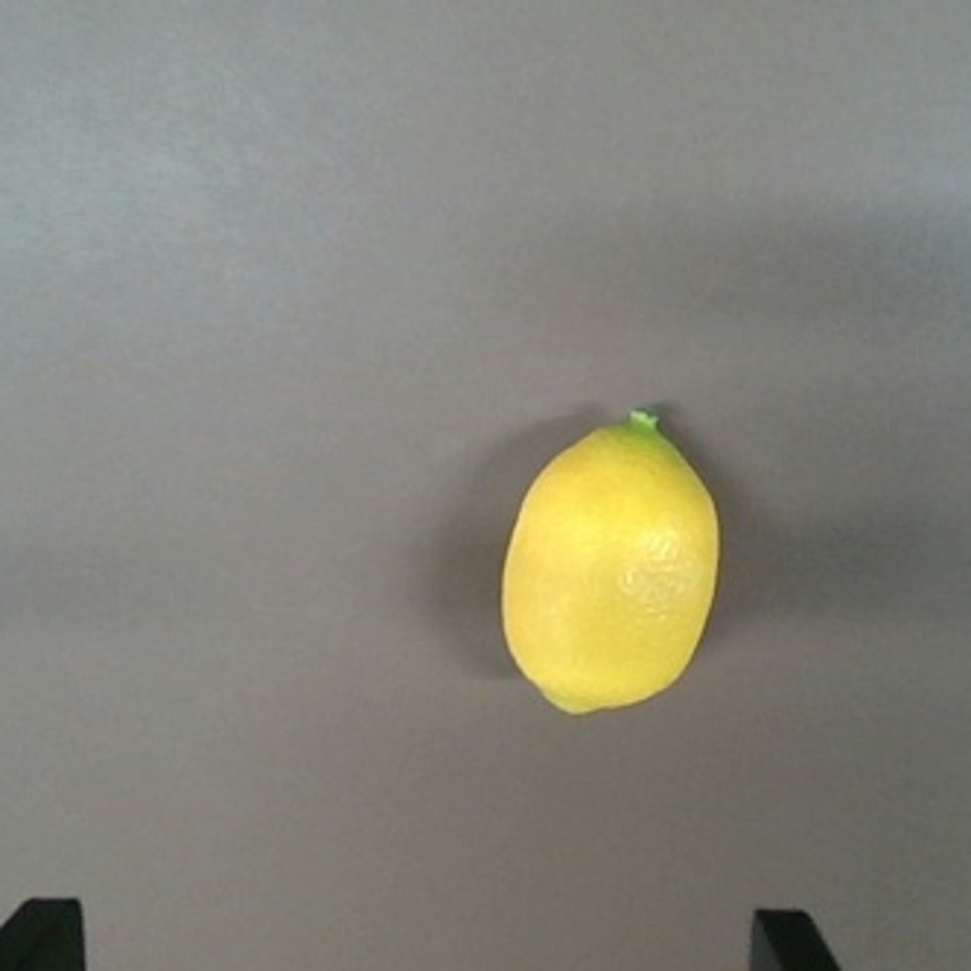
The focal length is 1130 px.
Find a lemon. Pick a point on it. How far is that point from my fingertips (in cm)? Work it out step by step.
Where the fingertips would meet: pixel (419, 964), depth ≈ 16.4 cm
Lemon: pixel (613, 552), depth ≈ 31.7 cm
Forward = object depth − fingertip depth = 31.7 − 16.4 = 15.3 cm
Right of the fingertips ≈ 4.5 cm
Down from the fingertips ≈ -5.8 cm
Total distance = √(forward² + right² + down²) = √(15.3² + 4.5² + (-5.8)²) = 17.0 cm
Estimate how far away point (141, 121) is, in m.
0.339
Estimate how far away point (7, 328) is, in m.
0.355
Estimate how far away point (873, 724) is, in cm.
39.2
